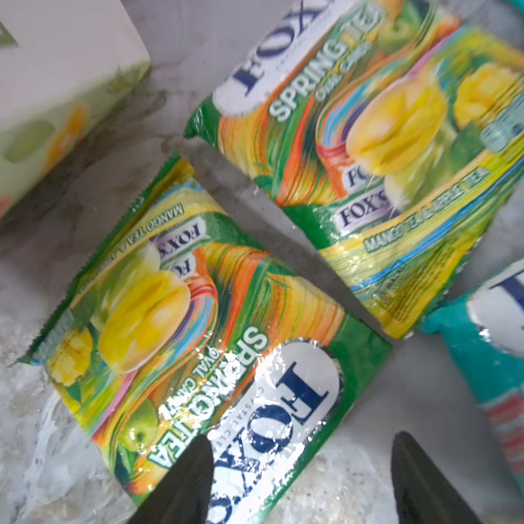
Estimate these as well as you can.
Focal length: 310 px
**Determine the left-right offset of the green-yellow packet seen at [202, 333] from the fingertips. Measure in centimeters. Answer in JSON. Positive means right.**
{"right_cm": -4.3}

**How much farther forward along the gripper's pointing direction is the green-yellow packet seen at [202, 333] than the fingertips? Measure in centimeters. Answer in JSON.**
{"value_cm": 5.1}

